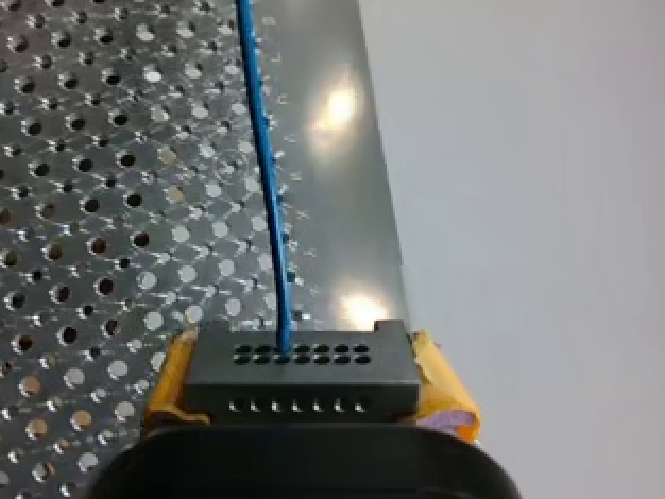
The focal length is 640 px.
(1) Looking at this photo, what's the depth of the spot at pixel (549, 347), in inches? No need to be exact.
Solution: 15 in
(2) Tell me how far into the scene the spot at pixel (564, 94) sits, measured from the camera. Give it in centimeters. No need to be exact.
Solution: 39 cm
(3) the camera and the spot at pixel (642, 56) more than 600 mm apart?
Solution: No
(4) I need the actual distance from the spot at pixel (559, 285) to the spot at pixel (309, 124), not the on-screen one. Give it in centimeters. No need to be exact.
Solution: 18 cm
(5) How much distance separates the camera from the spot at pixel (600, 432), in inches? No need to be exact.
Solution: 15 in
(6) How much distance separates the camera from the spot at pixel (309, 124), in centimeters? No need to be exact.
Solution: 33 cm
